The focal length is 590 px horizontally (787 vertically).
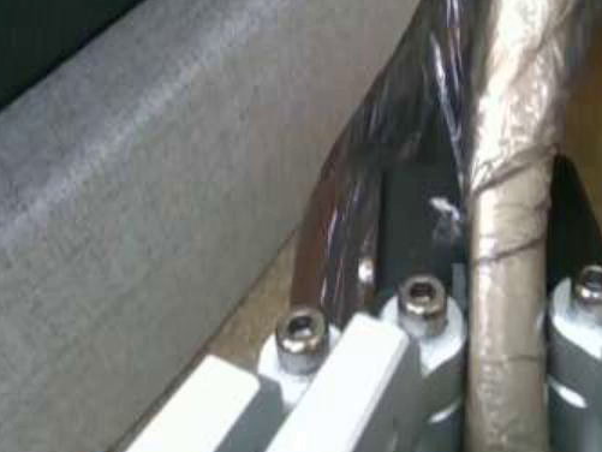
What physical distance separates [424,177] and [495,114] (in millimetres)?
24

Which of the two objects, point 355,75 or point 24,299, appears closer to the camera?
point 24,299

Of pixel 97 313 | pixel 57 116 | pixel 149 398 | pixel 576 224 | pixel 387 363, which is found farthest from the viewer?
pixel 149 398

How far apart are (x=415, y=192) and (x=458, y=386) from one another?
32mm

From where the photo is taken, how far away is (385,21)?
0.423 metres

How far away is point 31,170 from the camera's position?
27.5cm

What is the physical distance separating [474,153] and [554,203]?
0.025 m

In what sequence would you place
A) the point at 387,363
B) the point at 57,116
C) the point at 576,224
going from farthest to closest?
the point at 57,116
the point at 576,224
the point at 387,363

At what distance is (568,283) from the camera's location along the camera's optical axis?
0.095 meters

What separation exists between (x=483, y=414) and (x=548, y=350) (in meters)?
0.014

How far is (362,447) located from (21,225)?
0.768 feet

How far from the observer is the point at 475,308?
0.302ft

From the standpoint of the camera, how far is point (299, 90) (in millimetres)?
377

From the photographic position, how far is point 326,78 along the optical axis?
1.293 ft

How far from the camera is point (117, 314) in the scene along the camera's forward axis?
0.342m

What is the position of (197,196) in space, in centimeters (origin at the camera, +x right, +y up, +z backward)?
(-5.8, 1.3, -34.6)

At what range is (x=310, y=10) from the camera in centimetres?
34.8

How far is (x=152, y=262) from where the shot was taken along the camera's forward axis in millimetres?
343

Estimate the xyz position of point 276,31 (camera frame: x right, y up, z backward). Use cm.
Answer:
(-1.3, 8.3, -33.4)

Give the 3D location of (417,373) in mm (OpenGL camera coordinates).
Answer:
(18, -16, -88)

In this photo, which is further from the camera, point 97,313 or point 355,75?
point 355,75

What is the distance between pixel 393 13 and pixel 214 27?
0.169 metres

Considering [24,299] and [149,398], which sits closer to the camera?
[24,299]
